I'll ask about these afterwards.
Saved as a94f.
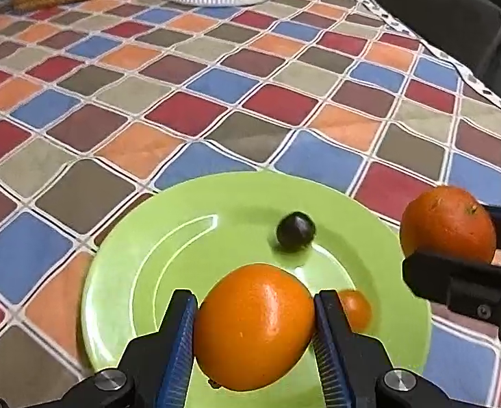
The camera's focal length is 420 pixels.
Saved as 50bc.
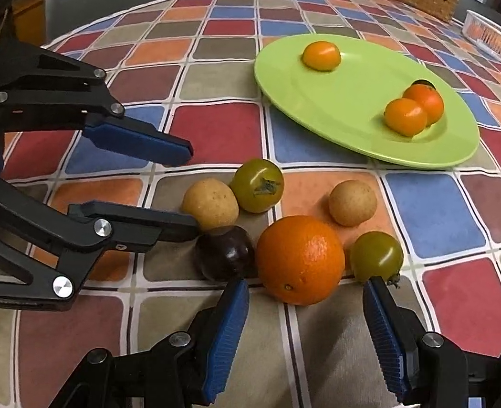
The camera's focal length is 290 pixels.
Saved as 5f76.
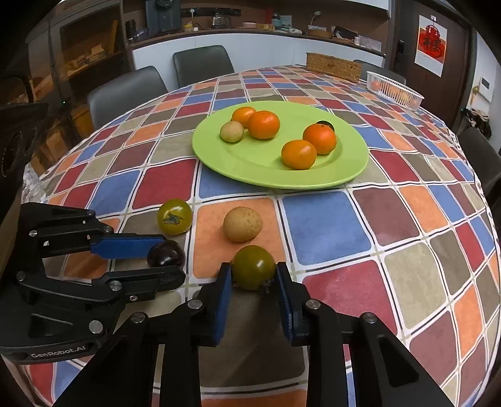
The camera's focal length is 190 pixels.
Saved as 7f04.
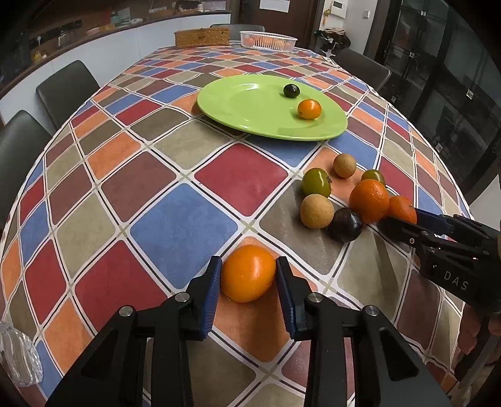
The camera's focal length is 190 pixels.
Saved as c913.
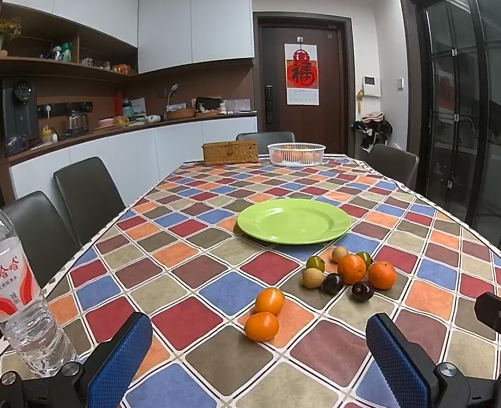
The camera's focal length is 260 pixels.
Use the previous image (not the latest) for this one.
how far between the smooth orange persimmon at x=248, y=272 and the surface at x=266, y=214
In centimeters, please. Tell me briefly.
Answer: I get 6.4 cm.
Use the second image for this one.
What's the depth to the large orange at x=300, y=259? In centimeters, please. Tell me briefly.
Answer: 11.2 cm, roughly.
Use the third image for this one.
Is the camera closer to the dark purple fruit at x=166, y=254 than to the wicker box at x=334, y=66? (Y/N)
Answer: Y
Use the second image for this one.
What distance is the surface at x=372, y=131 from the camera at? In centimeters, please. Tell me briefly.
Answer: 21.0 cm from the camera.
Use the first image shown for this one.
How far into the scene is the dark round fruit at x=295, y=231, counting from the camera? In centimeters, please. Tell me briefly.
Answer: It's 28.9 cm away.
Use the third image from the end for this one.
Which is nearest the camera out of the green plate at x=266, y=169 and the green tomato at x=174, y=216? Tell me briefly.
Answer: I'd say the green tomato.
